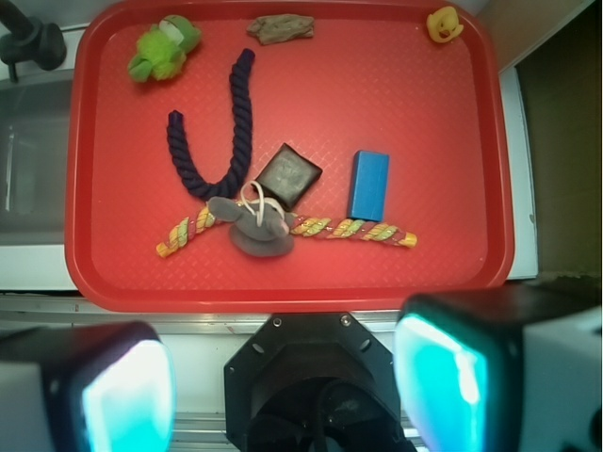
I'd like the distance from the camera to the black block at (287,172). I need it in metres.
0.263 metres.
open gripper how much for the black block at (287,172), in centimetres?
4.1 centimetres.
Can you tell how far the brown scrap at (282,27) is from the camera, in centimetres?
28.6 centimetres.
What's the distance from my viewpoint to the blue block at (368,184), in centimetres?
27.1 centimetres.
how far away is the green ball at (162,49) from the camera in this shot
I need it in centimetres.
26.4 centimetres.
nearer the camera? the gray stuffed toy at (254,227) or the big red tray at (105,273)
The gray stuffed toy.
